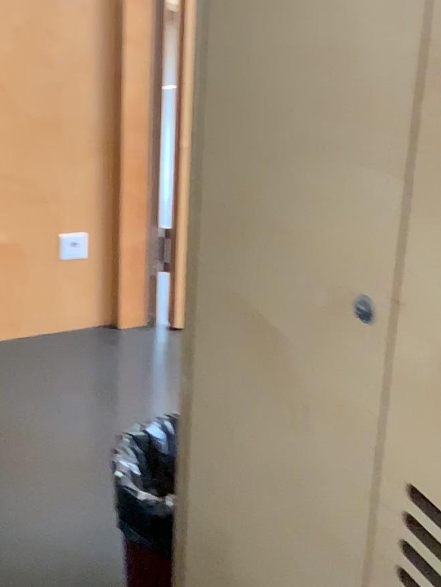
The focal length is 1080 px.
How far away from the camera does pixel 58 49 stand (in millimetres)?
3147

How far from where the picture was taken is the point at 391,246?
1.19m

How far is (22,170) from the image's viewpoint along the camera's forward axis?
3.25 m

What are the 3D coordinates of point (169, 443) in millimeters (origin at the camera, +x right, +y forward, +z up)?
(-92, 1937, -265)

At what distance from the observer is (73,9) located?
3.11 metres

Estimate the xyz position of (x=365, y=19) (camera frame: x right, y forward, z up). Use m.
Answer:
(0.16, 1.17, 0.30)

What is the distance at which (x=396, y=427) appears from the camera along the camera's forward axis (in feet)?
4.05

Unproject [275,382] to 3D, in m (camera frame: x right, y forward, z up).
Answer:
(0.07, 1.50, -0.12)

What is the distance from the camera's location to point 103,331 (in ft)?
11.6

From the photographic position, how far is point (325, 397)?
1368 millimetres

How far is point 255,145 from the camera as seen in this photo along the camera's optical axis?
1.46 meters

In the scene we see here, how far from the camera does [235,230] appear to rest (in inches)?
60.7
